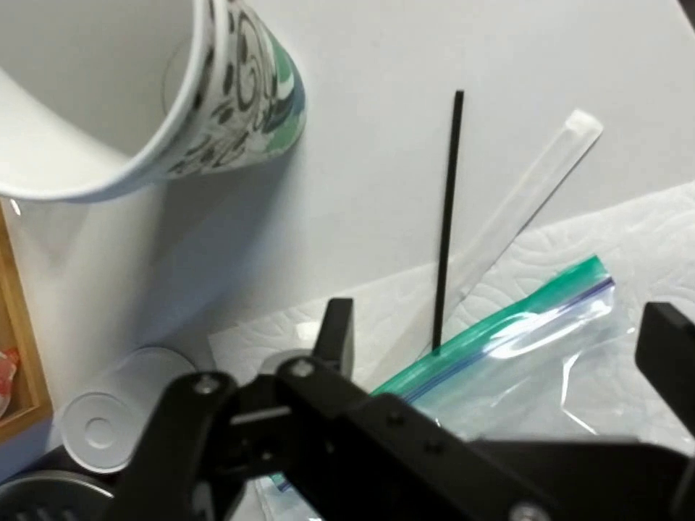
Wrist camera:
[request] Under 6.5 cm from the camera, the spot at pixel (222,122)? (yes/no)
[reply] No.
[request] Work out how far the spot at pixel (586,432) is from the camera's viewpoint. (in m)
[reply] Roughly 0.233 m.
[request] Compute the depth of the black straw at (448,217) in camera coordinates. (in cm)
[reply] Roughly 23.7 cm.
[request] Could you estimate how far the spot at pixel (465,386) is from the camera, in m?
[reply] Roughly 0.238 m.
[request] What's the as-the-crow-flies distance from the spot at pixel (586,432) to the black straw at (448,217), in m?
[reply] Roughly 0.116 m.
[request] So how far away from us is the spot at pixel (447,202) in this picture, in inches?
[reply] Roughly 9.3 in.
